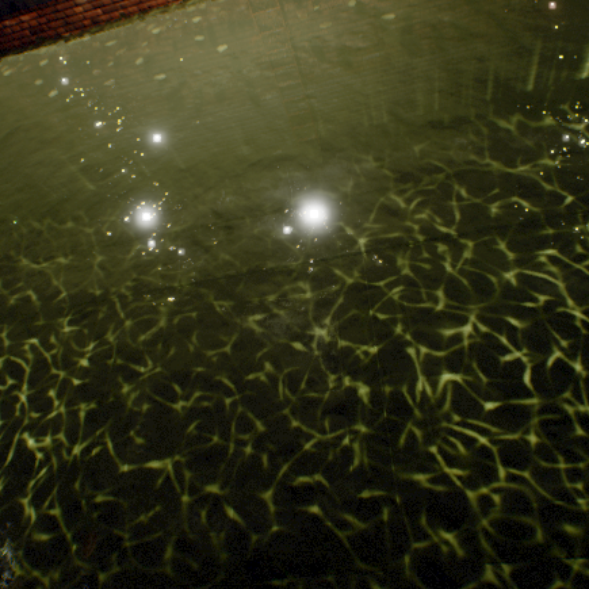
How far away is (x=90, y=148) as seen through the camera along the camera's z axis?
8.86 m

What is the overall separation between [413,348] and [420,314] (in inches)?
25.9

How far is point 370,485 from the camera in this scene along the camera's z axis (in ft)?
20.6

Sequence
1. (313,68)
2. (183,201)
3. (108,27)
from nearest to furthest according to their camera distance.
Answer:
(108,27) < (313,68) < (183,201)

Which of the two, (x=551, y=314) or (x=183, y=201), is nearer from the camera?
(x=551, y=314)

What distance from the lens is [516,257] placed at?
7.34 meters

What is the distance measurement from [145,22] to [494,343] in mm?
7518

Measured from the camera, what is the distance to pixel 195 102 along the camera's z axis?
796cm

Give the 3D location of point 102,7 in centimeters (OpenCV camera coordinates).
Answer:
(-288, -435, 654)

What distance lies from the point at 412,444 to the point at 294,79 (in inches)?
252

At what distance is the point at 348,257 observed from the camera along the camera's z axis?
823 cm

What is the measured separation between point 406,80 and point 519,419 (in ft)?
19.8

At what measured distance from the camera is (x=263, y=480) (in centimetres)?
692

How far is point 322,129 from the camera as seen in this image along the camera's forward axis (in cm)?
852

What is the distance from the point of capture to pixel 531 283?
714 cm

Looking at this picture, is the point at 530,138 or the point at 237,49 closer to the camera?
the point at 237,49

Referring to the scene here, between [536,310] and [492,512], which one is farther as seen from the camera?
[536,310]

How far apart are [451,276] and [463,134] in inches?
115

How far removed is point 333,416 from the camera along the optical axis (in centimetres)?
701

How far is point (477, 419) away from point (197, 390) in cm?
475

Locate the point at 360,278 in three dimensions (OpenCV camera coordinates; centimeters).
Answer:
(125, -31, 795)

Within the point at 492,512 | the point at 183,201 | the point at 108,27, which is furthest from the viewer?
the point at 183,201

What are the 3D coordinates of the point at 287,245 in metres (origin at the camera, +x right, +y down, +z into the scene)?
(-0.11, -0.98, 8.61)
